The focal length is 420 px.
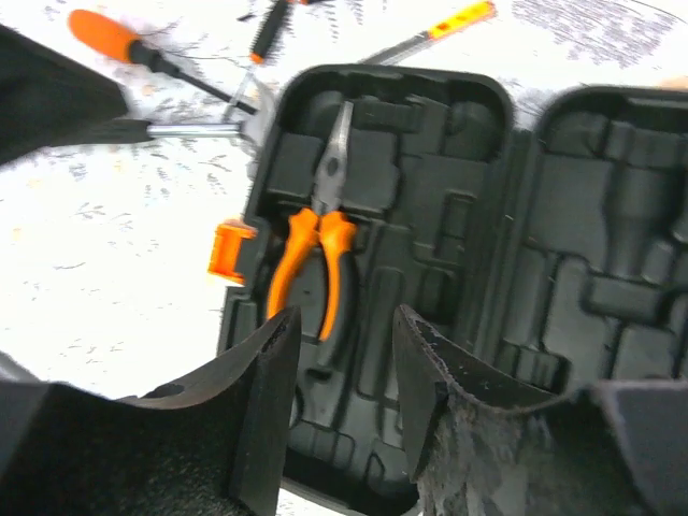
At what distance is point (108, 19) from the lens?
12.62 inches

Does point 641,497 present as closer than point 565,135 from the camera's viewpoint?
Yes

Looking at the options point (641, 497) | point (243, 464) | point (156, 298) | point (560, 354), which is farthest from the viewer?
point (156, 298)

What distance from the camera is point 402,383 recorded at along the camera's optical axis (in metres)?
0.118

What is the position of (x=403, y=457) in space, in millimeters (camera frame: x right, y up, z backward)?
(32, -113, -242)

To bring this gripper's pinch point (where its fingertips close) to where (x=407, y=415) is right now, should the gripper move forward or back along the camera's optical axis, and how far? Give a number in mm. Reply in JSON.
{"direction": "back", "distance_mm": 40}

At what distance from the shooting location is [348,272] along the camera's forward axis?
25.2cm

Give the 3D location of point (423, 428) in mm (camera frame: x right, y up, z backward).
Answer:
(15, -34, -86)

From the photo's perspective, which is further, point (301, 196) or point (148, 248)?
point (148, 248)

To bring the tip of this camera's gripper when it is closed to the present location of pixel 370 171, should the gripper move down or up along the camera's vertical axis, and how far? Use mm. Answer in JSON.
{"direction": "up", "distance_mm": 72}

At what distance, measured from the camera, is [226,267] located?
29.3 centimetres

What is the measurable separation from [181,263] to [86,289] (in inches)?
3.58

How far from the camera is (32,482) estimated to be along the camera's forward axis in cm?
3.0

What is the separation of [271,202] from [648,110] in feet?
0.709

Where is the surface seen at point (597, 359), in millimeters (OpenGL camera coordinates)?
(126, -49, -211)

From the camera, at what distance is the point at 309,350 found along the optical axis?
258 millimetres

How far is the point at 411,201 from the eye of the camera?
0.246m

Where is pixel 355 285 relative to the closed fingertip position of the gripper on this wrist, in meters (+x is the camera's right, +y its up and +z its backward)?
(0.005, 0.005, -0.103)

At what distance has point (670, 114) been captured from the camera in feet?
0.708

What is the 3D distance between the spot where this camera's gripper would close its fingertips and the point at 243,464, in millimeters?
83

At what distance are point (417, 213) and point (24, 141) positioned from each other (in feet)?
0.604

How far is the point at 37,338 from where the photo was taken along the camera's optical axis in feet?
1.128

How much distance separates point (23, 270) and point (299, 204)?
265 millimetres

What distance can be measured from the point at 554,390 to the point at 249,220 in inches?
7.70

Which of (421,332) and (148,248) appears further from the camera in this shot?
(148,248)

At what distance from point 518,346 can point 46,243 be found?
36.9cm

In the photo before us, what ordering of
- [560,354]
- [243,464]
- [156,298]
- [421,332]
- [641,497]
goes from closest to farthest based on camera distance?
[641,497] < [243,464] < [421,332] < [560,354] < [156,298]
